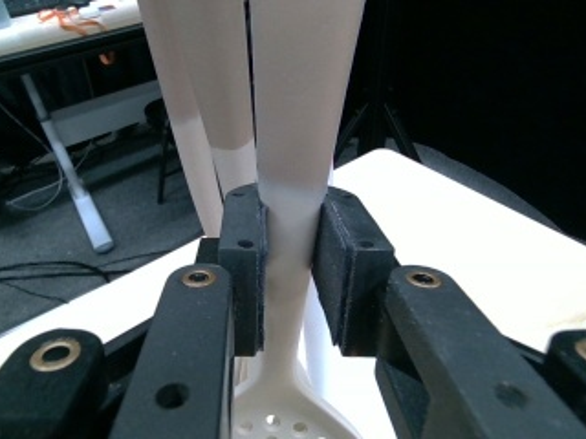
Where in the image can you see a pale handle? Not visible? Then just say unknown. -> (292,229)
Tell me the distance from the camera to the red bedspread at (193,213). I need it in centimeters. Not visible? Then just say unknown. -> unknown
